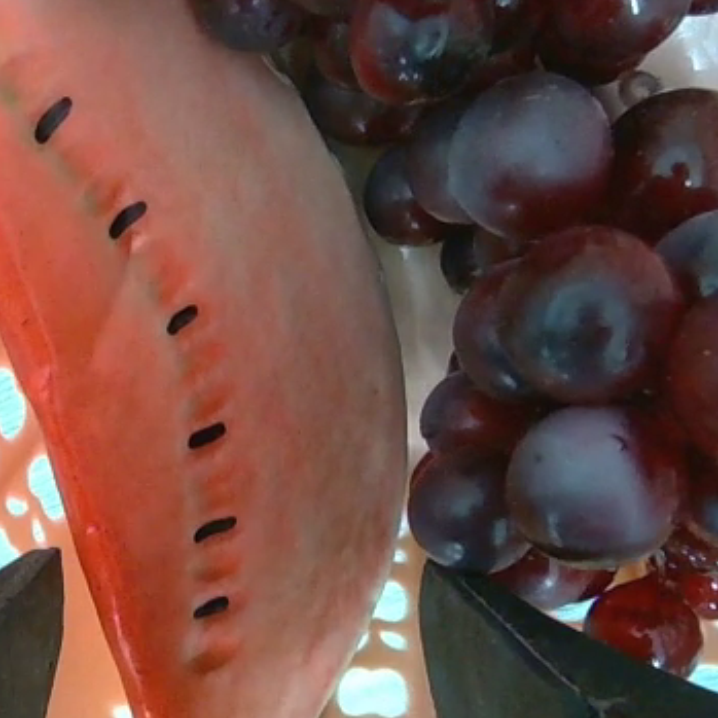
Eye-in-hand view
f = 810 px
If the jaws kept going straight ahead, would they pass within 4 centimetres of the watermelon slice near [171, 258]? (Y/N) N
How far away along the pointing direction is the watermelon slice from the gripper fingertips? about 1.5 centimetres
